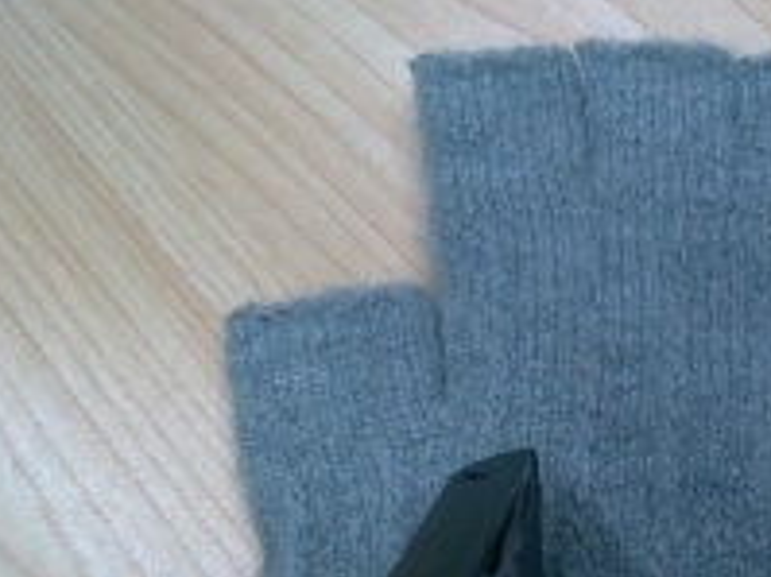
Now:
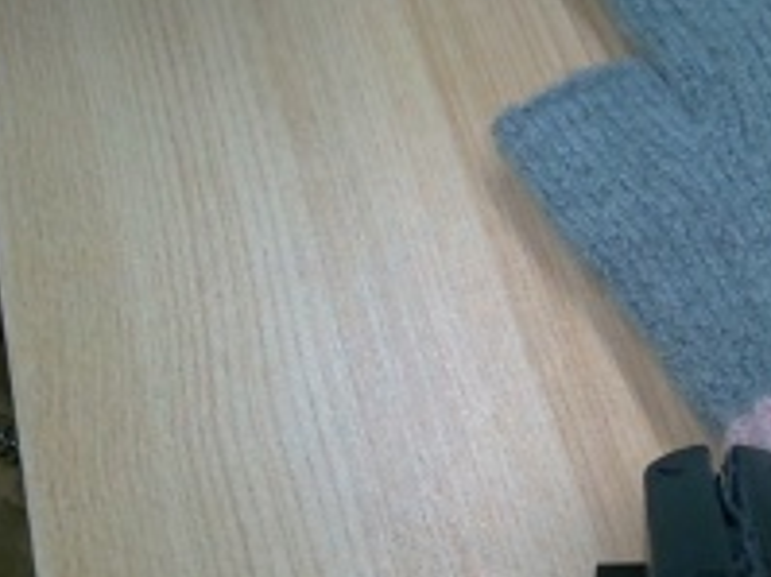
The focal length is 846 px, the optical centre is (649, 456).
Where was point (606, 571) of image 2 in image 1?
on the gripper
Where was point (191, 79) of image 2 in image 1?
out of view
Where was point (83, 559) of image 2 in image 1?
out of view
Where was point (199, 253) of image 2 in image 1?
out of view
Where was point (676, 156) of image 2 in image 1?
moved
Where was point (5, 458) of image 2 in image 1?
out of view
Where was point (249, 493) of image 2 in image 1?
out of view
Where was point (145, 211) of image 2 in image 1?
out of view
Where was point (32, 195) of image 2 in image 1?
out of view
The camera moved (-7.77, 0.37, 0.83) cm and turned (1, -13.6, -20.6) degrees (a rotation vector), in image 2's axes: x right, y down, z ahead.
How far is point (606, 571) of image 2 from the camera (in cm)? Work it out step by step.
Match in image 1: it moves with the camera, so can't triangulate
Depth by eye: about 9.2 cm
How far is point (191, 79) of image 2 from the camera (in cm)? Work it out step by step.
Match in image 1: out of view, so can't triangulate
Depth by eye: about 15.4 cm
